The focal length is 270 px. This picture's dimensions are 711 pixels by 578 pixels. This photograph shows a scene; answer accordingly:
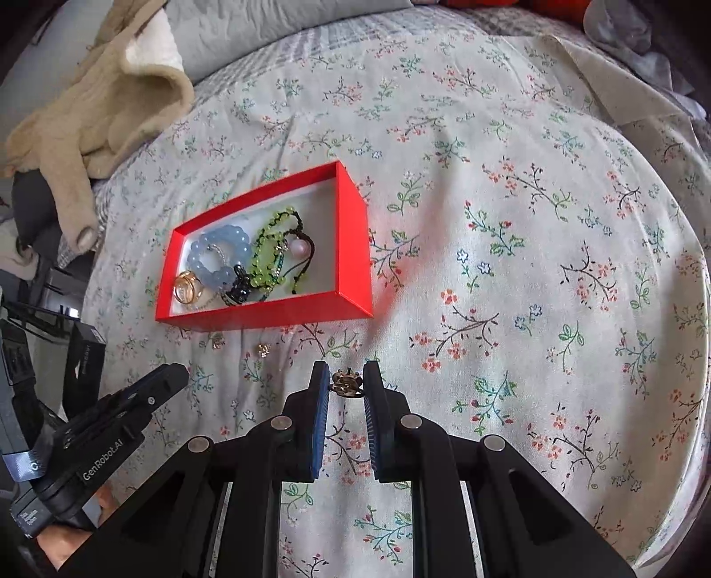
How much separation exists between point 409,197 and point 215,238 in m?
0.169

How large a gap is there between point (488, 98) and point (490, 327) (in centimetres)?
28.2

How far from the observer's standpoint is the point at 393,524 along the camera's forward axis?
13.3cm

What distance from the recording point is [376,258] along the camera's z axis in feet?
0.659

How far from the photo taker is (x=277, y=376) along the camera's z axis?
0.196m

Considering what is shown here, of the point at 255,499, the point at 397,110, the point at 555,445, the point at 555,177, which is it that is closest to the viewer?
the point at 255,499

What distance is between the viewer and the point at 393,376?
0.170 meters

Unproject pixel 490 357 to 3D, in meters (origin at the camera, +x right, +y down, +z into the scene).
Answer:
(0.090, 0.036, 0.154)

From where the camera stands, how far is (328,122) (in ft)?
0.913

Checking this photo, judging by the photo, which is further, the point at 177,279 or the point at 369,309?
the point at 177,279

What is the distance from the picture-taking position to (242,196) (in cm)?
19.2

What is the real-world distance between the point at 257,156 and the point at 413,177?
215mm

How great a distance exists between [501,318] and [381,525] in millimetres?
159

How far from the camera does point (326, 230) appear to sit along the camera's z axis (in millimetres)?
170

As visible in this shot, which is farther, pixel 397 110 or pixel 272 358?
pixel 397 110

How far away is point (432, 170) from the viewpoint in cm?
20.5

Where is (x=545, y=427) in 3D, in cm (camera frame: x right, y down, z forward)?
(12.6, 8.1, 12.7)
